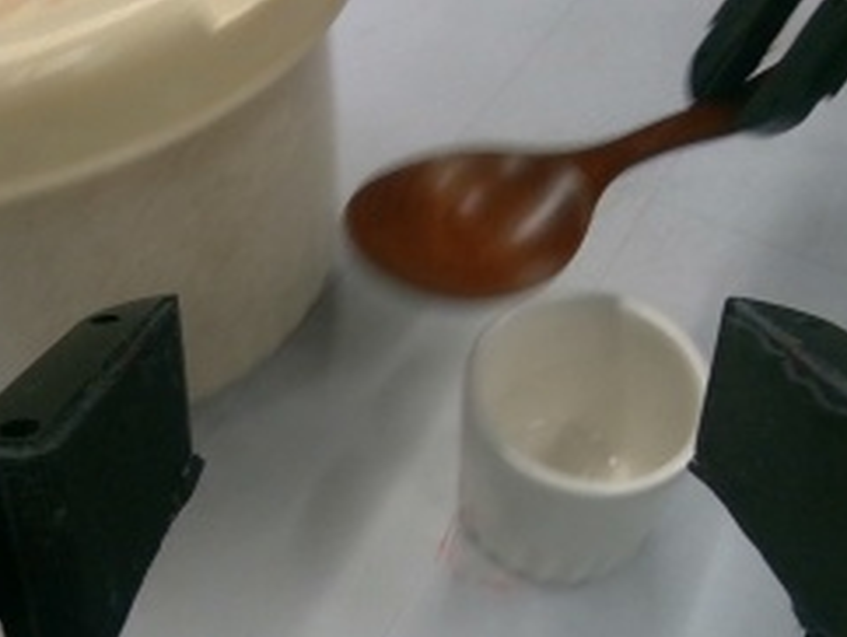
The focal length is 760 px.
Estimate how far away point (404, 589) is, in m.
0.24
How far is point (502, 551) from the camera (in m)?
0.23
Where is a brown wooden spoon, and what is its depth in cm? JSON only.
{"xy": [463, 222], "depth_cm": 19.5}
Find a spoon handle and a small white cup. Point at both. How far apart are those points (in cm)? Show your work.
Spoon handle: pixel (708, 120), depth ≈ 21.0 cm
Small white cup: pixel (582, 390), depth ≈ 23.1 cm
Gap across the image ≈ 8.0 cm
Depth gap = 23.1 - 21.0 = 2.1 cm
Total distance = √(gap across the image² + depth gap²) = √(8.0² + 2.1²) = 8.3 cm
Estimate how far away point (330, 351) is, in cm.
29.1
